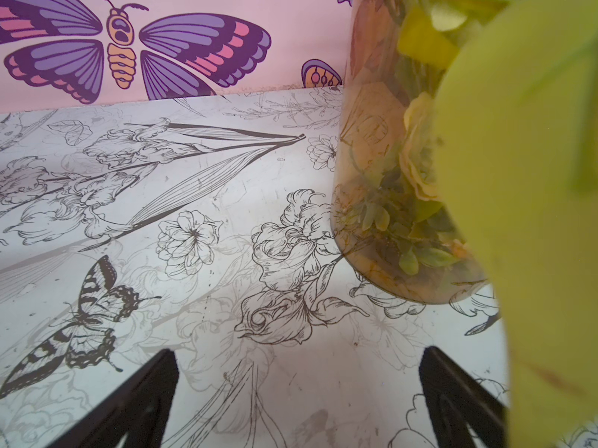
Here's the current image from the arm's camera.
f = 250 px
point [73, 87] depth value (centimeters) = 34.7
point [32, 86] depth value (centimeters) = 33.7
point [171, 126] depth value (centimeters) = 31.4
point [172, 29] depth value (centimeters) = 32.4
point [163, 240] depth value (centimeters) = 21.4
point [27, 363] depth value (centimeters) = 15.8
